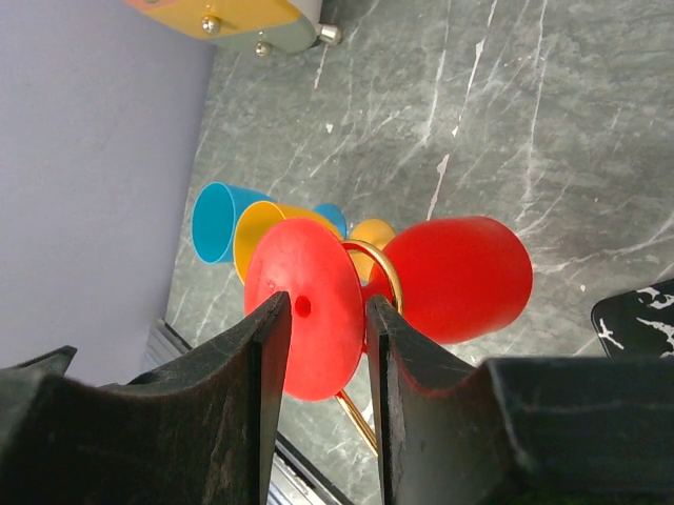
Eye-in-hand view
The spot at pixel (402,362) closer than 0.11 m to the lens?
Yes.
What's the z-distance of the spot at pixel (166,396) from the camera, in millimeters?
Approximately 53 mm.
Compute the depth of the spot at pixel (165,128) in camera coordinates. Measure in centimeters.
Approximately 74.2 cm.
